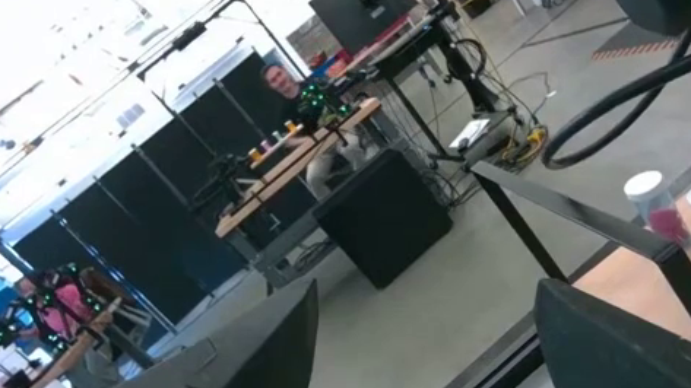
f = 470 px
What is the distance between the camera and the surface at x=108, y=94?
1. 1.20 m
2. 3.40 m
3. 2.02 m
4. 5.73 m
2

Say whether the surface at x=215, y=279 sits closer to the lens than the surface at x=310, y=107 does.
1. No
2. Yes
1

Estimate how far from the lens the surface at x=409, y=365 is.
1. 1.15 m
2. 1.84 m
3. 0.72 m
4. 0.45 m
2

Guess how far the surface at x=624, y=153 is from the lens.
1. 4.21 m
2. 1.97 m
2

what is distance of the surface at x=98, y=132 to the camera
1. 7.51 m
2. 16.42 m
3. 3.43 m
3

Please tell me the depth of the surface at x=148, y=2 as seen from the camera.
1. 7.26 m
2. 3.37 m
2

